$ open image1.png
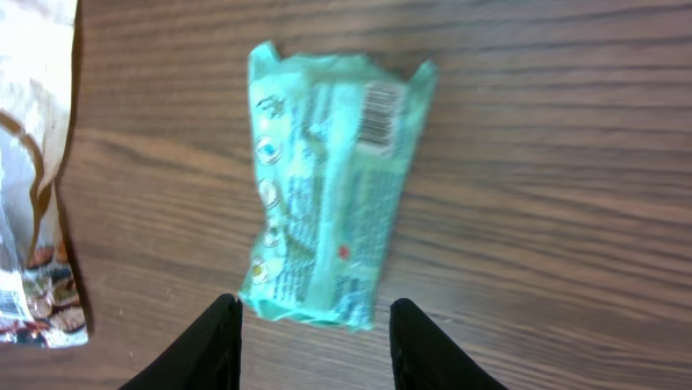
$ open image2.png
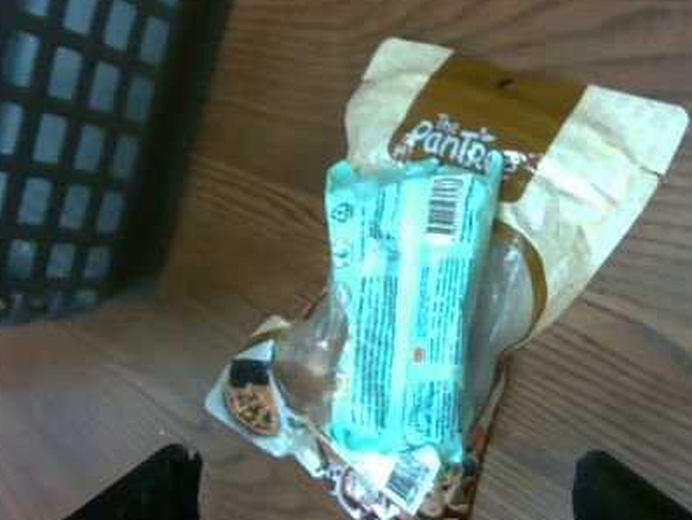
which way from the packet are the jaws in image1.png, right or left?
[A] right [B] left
[A] right

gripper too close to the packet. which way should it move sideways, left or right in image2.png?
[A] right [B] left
[B] left

